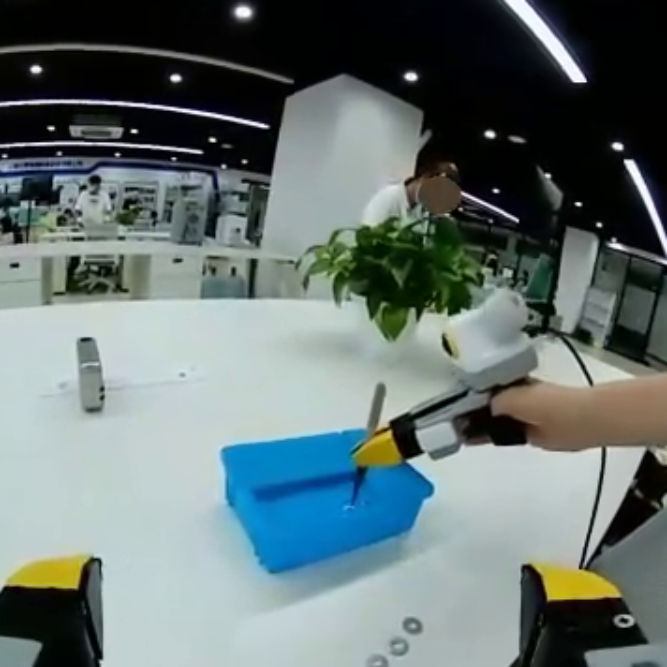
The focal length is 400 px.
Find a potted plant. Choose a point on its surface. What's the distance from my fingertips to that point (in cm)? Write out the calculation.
Where the fingertips would meet: at (329, 558), depth ~ 11.6 cm
Potted plant: at (413, 270), depth ~ 73.9 cm
Ahead = object depth - fingertip depth = 73.9 - 11.6 = 62.3 cm
Right of the fingertips ~ 18.2 cm
Down from the fingertips ~ -26.0 cm
Total distance = sqrt(ahead**2 + right**2 + down**2) = sqrt(62.3**2 + 18.2**2 + (-26.0)**2) = 69.9 cm
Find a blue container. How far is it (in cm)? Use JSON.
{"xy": [287, 486], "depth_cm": 38.9}
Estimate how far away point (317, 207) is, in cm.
309.0
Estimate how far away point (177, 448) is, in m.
0.42
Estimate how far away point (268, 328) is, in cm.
96.0
